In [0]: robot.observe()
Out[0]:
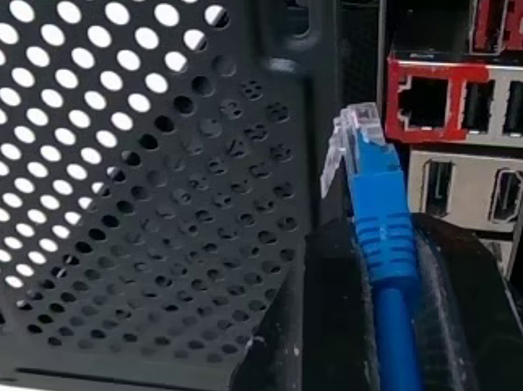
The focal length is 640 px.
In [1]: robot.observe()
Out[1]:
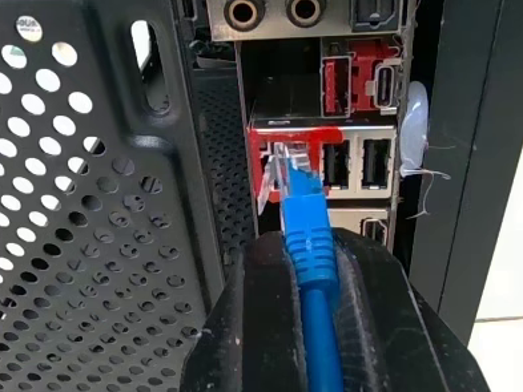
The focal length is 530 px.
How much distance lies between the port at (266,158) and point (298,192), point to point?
Around 0.016 m, point to point.
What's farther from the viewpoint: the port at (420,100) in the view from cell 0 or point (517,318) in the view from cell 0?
The port at (420,100) in the view from cell 0.
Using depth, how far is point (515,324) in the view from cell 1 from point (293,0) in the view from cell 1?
About 0.181 m.
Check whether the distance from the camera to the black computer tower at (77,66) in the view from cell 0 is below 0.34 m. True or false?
true
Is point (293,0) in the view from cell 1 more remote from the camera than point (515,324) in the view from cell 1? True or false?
false
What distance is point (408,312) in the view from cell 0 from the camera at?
Roughly 0.078 m from the viewpoint.
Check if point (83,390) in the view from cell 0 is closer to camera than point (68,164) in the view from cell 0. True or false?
false
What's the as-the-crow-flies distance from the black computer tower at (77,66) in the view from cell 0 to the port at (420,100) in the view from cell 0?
It's about 0.075 m.
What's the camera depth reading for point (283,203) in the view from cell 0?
0.155 m.
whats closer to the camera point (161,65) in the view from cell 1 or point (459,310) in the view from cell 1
That's point (161,65) in the view from cell 1.
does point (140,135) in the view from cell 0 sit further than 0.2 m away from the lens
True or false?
false
